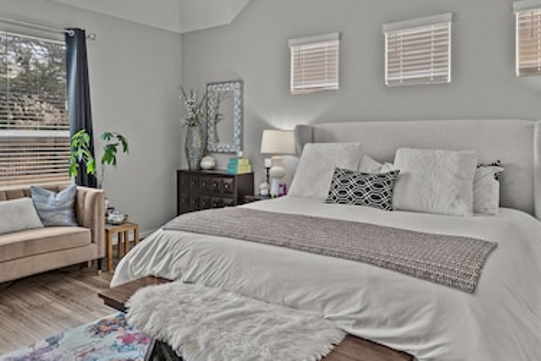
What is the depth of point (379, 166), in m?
3.787
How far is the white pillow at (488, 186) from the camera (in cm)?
322.1
